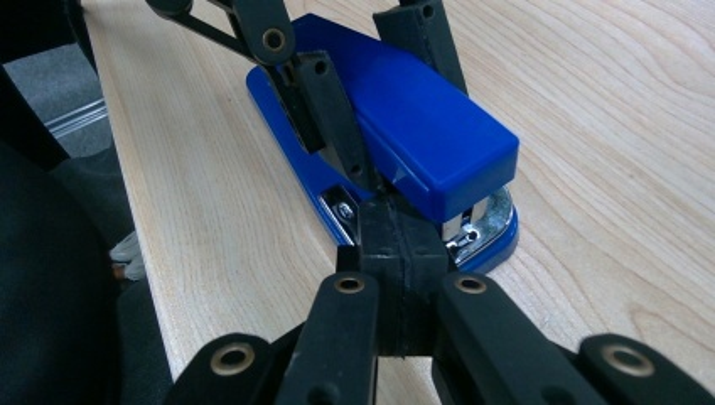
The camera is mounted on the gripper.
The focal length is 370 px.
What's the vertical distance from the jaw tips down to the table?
The tips are 20 mm up.
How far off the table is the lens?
The camera is at 120 mm.
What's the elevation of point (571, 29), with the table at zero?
It's 0 mm up.
